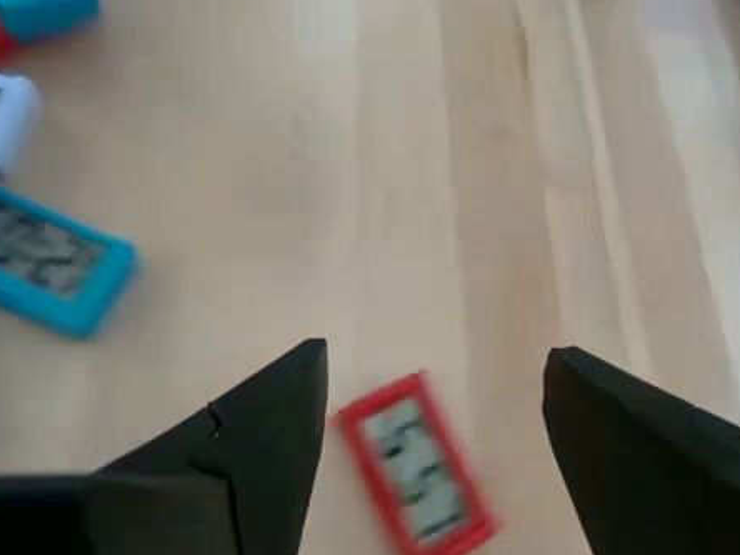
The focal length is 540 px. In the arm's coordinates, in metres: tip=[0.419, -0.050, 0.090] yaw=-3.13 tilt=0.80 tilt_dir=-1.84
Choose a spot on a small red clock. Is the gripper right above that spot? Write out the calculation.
Small red clock: pixel (412, 472)
Spot straight below the gripper: (345, 421)
Gap right in the picture ≈ 0.024 m
Gap up in the picture ≈ -0.017 m
Picture right, in the arm's axes = (cos(yaw), sin(yaw)) = (cos(-3.13), sin(-3.13)) = (-1.000, -0.012)
Picture up, in the arm's axes = (-sin(yaw), cos(yaw)) = (0.012, -1.000)
Move = gap right × picture right + gap up × picture up = 0.024 × (-1.000, -0.012) + (-0.017) × (0.012, -1.000) = (-0.024, 0.017) m
Goal = tip + move = (0.419, -0.050) + (-0.024, 0.017) = (0.395, -0.033) m
Length of the move = √((-0.024)² + 0.017²) = 0.029 m
Lined up (within 0.02 m)? 0.029 ≥ 0.02, so no
